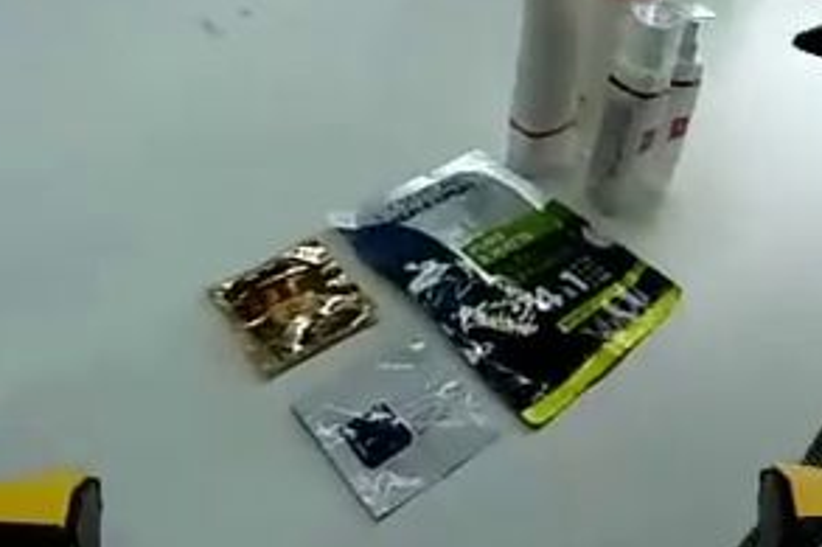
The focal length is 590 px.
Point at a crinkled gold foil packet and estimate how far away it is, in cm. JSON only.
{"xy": [298, 304], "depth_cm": 28.0}
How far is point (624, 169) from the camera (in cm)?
31.9
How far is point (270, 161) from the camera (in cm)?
37.3
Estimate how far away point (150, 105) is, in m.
0.431
